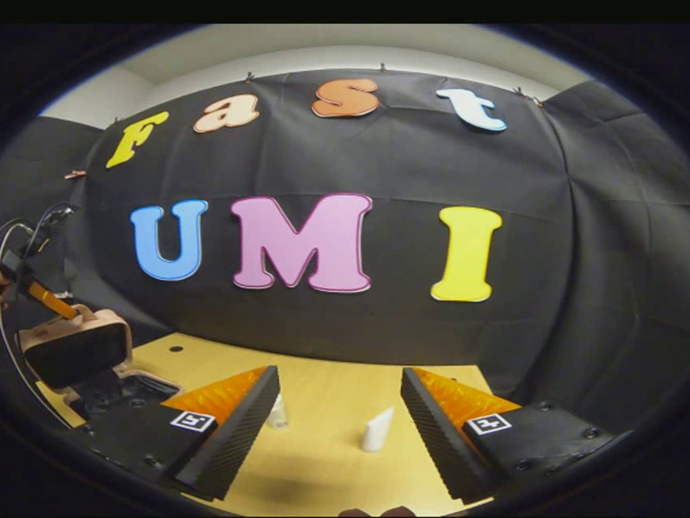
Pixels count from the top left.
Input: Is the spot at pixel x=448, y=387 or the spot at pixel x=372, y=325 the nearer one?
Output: spot at pixel x=448, y=387
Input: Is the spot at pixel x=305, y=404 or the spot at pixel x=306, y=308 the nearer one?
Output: spot at pixel x=305, y=404
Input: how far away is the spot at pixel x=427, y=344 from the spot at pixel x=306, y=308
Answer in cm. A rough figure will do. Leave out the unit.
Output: 35
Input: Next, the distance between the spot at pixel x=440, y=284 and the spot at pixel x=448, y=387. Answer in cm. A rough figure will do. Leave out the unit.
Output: 51
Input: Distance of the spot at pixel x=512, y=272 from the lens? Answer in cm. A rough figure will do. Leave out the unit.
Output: 54
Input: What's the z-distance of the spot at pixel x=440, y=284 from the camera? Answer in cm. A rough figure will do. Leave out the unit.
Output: 57
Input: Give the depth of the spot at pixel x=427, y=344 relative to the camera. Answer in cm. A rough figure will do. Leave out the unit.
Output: 61
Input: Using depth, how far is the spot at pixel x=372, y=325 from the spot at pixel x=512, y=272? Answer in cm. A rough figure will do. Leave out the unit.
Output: 43
